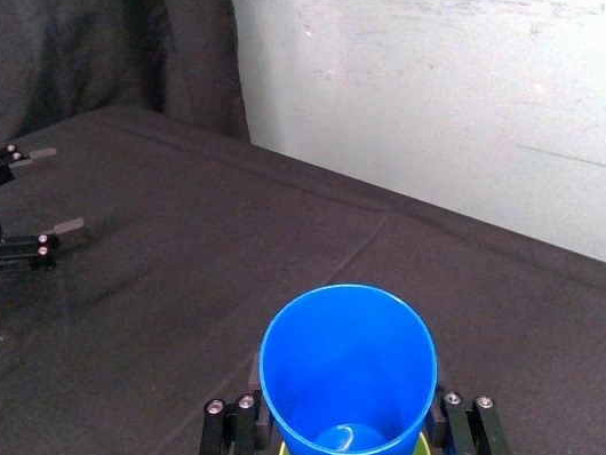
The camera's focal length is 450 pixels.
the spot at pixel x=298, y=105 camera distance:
903 millimeters
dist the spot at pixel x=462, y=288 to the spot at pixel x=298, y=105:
628 millimeters
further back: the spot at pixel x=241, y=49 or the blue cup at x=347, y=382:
the spot at pixel x=241, y=49
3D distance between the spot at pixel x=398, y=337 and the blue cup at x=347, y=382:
33 millimeters
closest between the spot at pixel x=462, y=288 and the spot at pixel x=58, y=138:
the spot at pixel x=462, y=288
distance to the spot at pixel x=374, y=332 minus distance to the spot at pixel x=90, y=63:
-548 millimeters
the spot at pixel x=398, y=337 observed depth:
170 millimeters
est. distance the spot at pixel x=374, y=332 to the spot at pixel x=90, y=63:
726 millimeters
